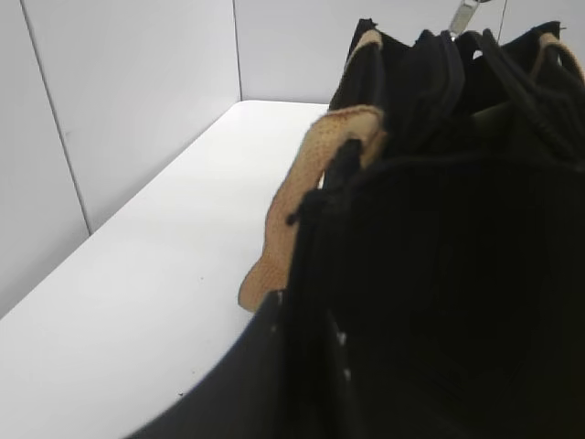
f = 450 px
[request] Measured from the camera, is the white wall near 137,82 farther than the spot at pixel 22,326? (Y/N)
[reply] Y.
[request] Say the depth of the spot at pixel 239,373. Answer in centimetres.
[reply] It's roughly 7.9 centimetres from the lens.
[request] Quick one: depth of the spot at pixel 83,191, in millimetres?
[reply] I'd say 397 millimetres.
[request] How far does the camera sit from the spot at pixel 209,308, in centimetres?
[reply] Looks like 31.6 centimetres.
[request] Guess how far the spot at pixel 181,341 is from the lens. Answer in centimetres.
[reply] The spot at pixel 181,341 sits about 29.0 centimetres away.
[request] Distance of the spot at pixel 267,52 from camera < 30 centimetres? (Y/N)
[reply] N.
